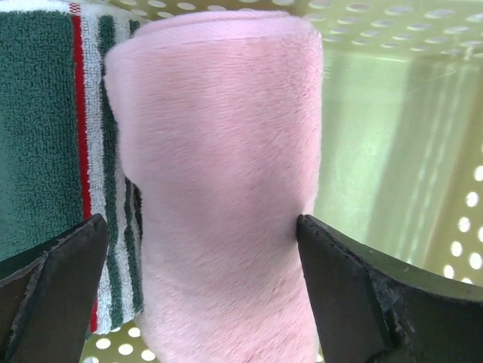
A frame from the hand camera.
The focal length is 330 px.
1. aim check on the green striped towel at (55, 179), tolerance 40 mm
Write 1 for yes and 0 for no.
0
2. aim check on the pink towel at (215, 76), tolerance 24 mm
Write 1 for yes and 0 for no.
0
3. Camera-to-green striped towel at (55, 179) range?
Approx. 157 mm.
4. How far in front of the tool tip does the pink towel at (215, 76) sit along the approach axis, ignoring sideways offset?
Approx. 25 mm.
